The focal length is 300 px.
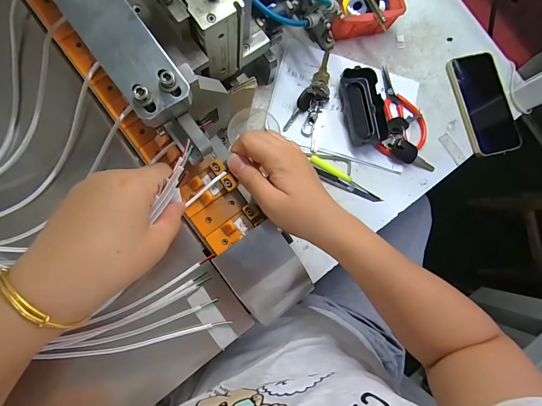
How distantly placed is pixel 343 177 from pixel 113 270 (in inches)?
12.79

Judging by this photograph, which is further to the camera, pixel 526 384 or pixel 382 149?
pixel 382 149

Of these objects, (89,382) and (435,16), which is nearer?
(89,382)

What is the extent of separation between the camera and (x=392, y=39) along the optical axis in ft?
1.545

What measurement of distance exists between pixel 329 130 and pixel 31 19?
14.02 inches

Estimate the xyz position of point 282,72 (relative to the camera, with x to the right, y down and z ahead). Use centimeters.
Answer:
(1.7, -18.8, 43.4)

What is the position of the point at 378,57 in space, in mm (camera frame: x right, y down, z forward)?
(164, -223, 463)

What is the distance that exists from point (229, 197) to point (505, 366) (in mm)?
275

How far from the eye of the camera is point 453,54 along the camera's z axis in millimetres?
484

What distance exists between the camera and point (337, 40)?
45.3 cm

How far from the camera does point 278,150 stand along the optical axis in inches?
10.21

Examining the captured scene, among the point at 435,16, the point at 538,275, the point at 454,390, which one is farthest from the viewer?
the point at 538,275

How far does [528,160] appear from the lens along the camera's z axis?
109.0cm

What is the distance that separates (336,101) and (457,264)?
1.348m

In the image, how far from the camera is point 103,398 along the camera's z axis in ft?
1.155

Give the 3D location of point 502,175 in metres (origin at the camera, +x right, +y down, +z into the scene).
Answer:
(0.895, -0.108, 1.168)

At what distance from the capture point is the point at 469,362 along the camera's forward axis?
0.268 m

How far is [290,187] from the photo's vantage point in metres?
0.253

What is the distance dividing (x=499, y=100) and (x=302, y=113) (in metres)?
0.335

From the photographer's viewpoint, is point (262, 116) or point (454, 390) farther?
point (262, 116)

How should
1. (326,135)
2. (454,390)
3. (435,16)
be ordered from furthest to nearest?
(435,16) > (326,135) > (454,390)

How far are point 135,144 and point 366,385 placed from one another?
0.275 m

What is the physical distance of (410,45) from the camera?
476 millimetres
